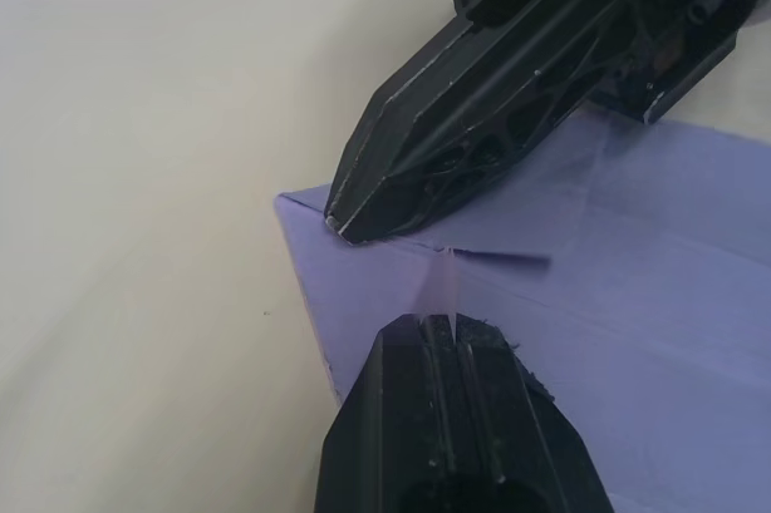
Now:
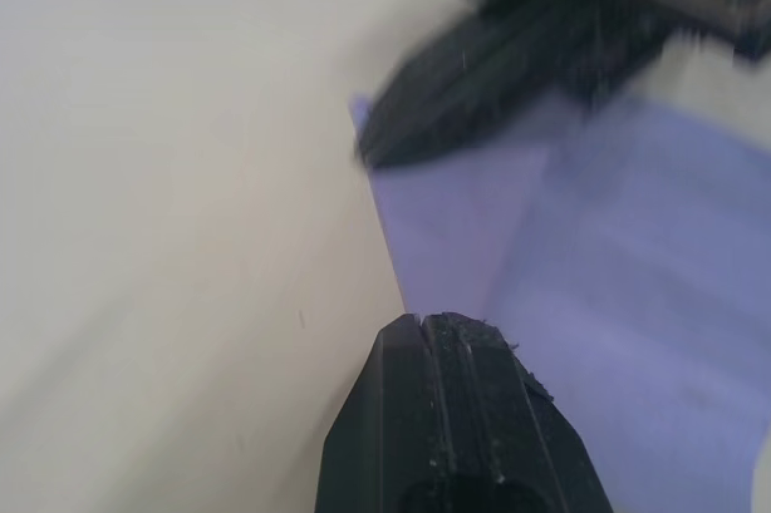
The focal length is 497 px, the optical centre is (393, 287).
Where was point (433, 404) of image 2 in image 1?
on the gripper
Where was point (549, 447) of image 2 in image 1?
on the gripper
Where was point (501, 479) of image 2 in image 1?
on the gripper
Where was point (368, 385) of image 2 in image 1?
on the gripper
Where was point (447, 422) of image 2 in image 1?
on the gripper
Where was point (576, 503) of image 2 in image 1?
on the gripper
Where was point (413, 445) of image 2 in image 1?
on the gripper
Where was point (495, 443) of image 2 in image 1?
on the gripper
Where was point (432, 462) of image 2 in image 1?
on the gripper
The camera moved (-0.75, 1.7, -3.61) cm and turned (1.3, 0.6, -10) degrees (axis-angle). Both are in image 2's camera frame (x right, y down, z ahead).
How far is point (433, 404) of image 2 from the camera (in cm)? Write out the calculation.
In image 1: it moves with the camera, so can't triangulate
Depth: about 6.3 cm
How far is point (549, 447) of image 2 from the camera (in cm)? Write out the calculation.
In image 1: it moves with the camera, so can't triangulate
Depth: about 6.1 cm
